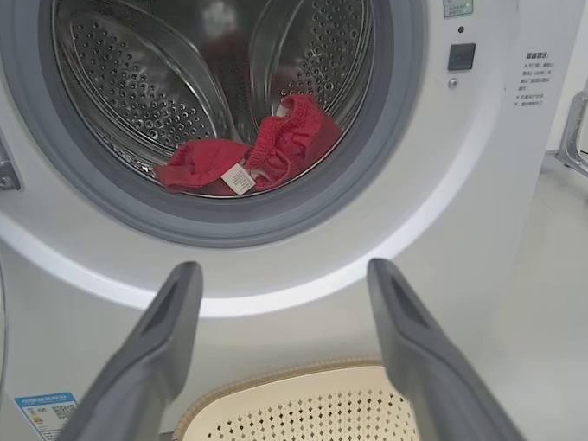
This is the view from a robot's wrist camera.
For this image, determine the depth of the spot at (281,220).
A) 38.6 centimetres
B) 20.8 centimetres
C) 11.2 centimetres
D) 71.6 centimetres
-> A
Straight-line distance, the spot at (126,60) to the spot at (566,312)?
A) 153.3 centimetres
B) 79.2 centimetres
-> B
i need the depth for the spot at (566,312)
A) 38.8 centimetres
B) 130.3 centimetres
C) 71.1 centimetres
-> C
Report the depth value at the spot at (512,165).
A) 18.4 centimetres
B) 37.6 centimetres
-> B
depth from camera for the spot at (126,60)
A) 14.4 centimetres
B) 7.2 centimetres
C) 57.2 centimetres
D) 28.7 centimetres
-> C
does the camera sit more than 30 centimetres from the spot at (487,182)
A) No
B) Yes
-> B
